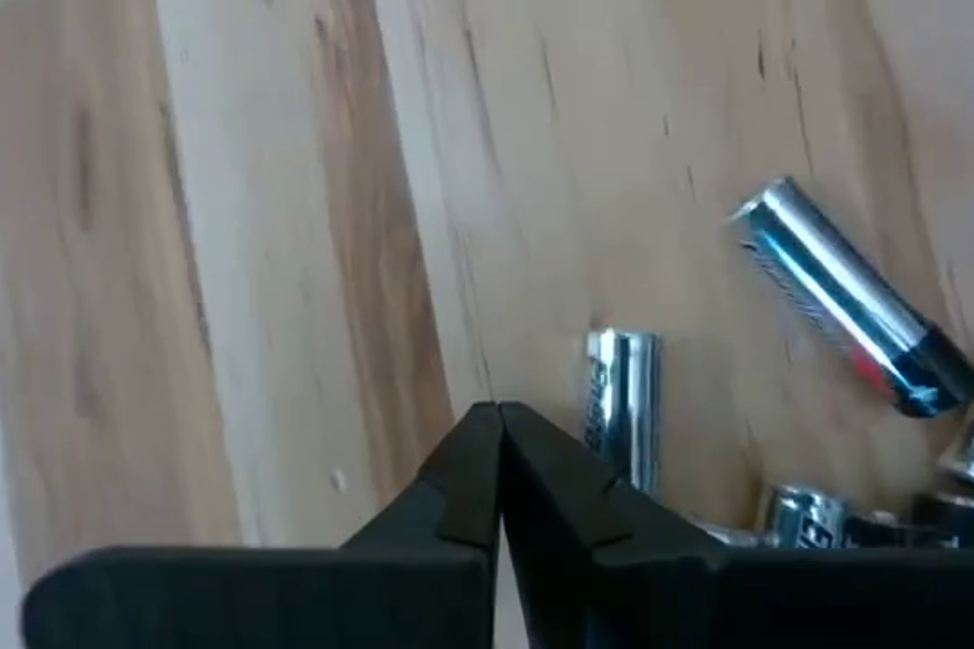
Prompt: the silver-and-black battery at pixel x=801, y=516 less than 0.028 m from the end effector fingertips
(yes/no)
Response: no

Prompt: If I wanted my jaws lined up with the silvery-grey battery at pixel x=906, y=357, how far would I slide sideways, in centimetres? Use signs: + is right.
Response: 6.7

